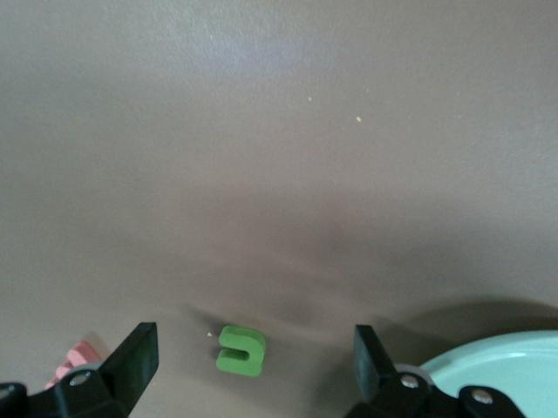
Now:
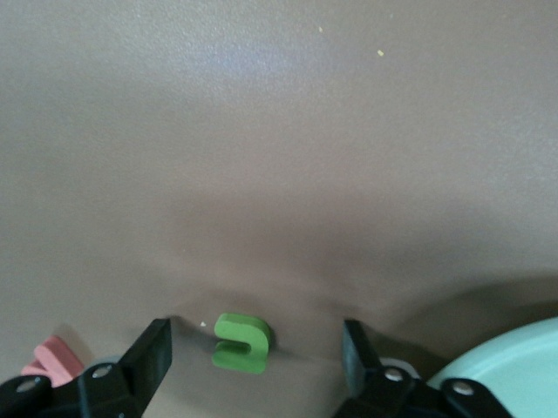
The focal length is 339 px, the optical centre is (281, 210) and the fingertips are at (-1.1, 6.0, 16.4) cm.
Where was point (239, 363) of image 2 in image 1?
[239, 367]
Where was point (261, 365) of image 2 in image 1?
[258, 369]
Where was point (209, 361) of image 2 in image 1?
[214, 365]
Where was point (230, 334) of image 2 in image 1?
[232, 344]
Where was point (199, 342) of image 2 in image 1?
[205, 348]
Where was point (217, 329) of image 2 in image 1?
[221, 339]
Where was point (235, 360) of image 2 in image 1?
[236, 365]
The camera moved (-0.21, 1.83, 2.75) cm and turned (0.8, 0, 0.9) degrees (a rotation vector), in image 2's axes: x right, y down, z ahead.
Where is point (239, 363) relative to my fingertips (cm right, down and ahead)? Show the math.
Match in image 1: (239, 367)
Lens distortion: small, but the point shifts too little to triangulate reliably
Depth ≈ 14.6 cm
Right of the camera = (x − centre x) × depth / focal length = (239 − 281) × 14.6 / 339 = -1.8 cm
Down from the camera = (y − centre y) × depth / focal length = (363 − 210) × 14.6 / 339 = 6.6 cm
Offset = (right, down, depth) − fingertips = (-1.8, 6.6, 14.6) − (-1.1, 6.0, 16.4) = (-0.7, 0.6, -1.8) cm
Between the fingers? yes
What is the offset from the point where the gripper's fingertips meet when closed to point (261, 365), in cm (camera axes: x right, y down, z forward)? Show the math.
Match in image 1: (258, 369)
Lens distortion: small, but the point shifts too little to triangulate reliably
Depth ≈ 14.5 cm
Right of the camera = (x − centre x) × depth / focal length = (261 − 281) × 14.5 / 339 = -0.9 cm
Down from the camera = (y − centre y) × depth / focal length = (365 − 210) × 14.5 / 339 = 6.6 cm
Offset = (right, down, depth) − fingertips = (-0.9, 6.6, 14.5) − (-1.1, 6.0, 16.4) = (0.2, 0.6, -1.9) cm
Between the fingers? yes
